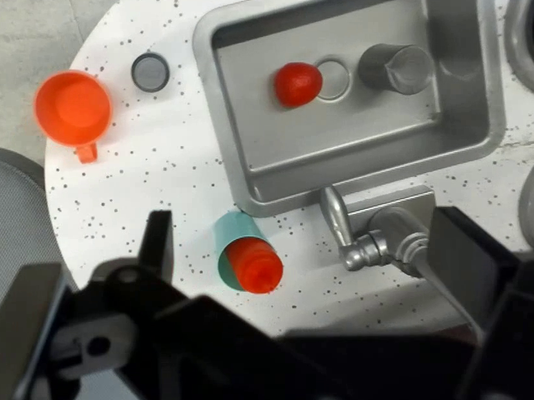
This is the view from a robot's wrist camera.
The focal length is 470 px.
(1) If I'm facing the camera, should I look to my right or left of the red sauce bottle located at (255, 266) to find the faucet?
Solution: left
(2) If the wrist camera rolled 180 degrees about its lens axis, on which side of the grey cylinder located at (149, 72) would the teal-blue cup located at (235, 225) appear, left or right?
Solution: left
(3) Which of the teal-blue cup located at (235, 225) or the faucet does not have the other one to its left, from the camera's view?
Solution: the teal-blue cup
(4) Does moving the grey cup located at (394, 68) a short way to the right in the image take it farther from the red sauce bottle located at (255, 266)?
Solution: yes
